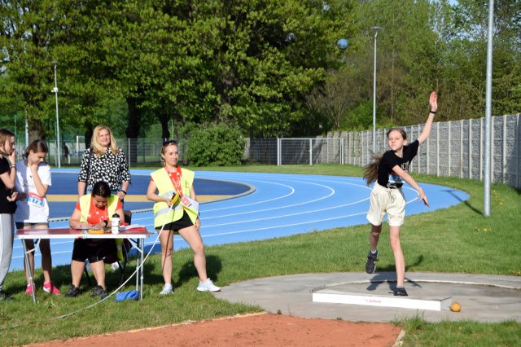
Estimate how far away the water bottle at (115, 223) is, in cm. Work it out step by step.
Endpoints: (115, 213), (115, 234)
Physical span ≈ 23.2 cm
Apparent span = 234 - 213 = 21 px
Focal length ≈ 770 px
Distance = focal length × physical span / apparent span = 770 × 23.2 / 21 = 850.7 cm
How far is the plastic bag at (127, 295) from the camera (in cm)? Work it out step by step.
Endpoints: (115, 296), (139, 294)
Physical span ≈ 27.5 cm
Apparent span = √((139 - 115)² + (296 - 294)²) = 24 px
Distance = focal length × physical span / apparent span = 770 × 27.5 / 24 = 882.3 cm
